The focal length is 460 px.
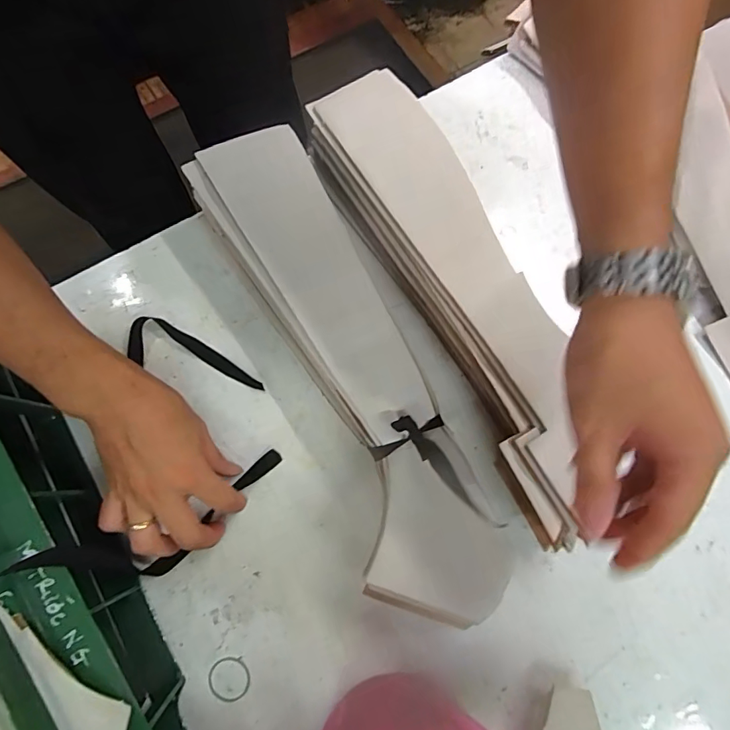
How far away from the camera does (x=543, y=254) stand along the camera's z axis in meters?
0.502

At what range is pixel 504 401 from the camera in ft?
1.309

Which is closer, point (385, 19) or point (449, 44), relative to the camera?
point (385, 19)

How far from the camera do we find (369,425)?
1.254 ft

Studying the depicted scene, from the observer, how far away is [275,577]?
0.404 meters

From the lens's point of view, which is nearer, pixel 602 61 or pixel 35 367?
pixel 602 61

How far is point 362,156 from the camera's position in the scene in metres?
0.440

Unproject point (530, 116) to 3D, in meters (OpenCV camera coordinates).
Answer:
(0.193, -0.289, 0.548)

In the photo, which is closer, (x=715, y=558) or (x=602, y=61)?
(x=602, y=61)

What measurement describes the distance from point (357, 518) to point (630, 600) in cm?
25.0

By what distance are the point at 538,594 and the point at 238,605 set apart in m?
0.266

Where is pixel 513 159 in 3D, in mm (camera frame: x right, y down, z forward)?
(168, -231, 529)

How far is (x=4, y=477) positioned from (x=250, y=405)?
19.6cm

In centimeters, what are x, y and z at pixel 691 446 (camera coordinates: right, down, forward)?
(15.6, 3.9, 22.1)

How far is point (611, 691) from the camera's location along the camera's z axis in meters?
0.385

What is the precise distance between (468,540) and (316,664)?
17.5 cm

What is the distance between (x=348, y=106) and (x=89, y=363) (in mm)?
334

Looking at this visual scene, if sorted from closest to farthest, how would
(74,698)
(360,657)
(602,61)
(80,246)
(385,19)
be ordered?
1. (602,61)
2. (74,698)
3. (360,657)
4. (80,246)
5. (385,19)

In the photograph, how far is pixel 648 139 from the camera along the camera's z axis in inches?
8.95

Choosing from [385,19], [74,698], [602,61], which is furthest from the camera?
[385,19]

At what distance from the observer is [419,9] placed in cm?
160.9

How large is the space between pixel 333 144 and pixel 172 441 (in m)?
0.316

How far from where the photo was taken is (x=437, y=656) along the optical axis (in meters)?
0.397
